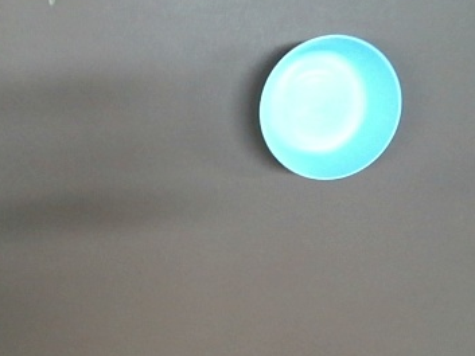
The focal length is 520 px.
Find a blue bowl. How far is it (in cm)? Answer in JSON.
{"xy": [329, 108], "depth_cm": 46.0}
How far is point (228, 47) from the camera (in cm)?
44.4
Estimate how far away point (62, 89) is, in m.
0.445
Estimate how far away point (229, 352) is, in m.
0.525
